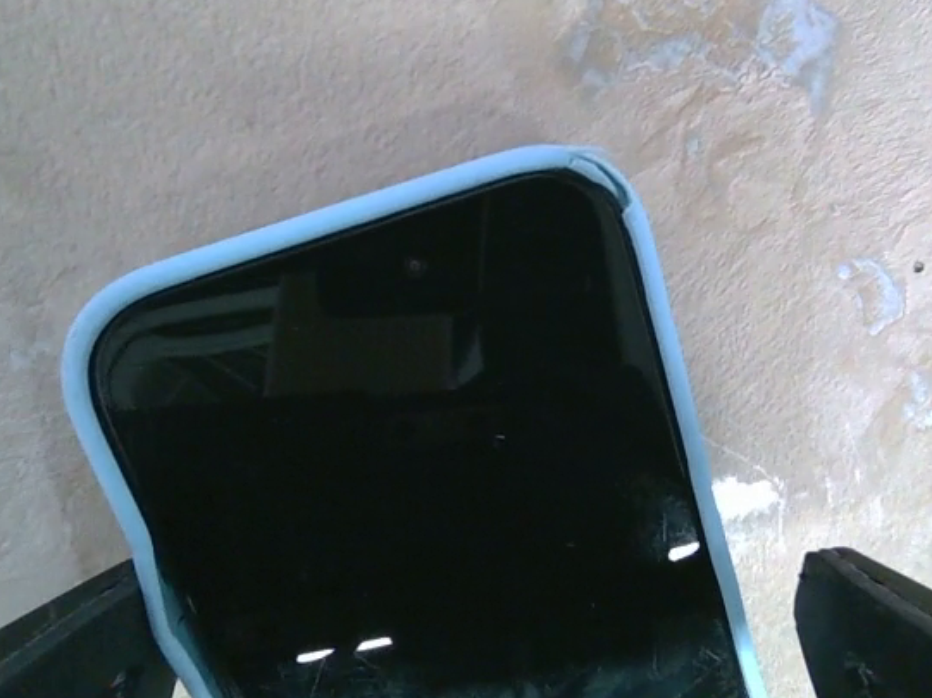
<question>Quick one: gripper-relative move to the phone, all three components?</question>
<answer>14 mm left, 22 mm up and 8 mm forward in the gripper frame.</answer>
